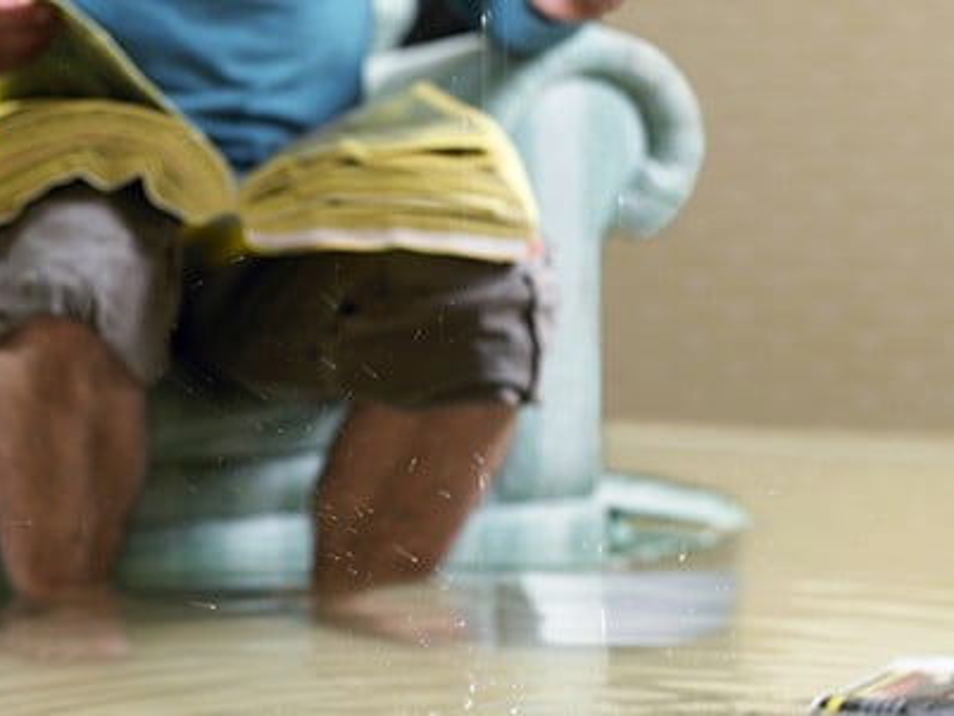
The brown cargo shorts seen at (243, 308) lies at roughly 248 cm from the camera.
The sofa armrest seen at (569, 65) sits 270 cm from the camera.
